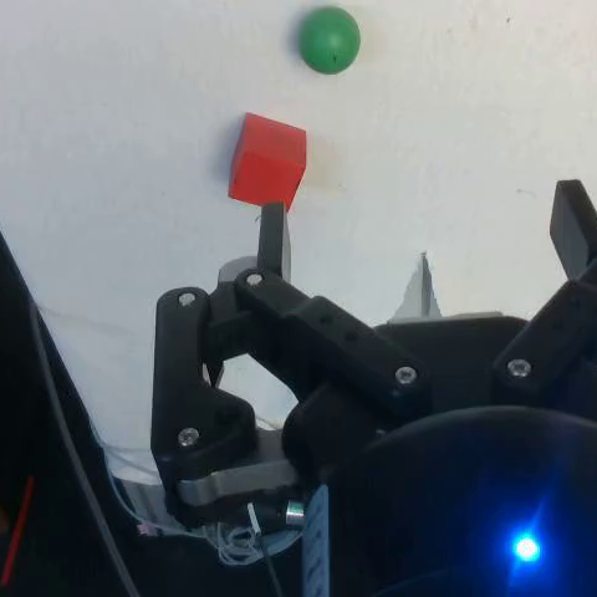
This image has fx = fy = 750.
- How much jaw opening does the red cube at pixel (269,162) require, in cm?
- Approximately 5.2 cm.
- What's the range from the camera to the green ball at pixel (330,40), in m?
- Approximately 0.513 m.
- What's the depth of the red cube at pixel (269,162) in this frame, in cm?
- Approximately 56.7 cm.
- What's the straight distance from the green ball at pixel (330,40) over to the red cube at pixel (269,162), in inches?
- Approximately 3.9 in.
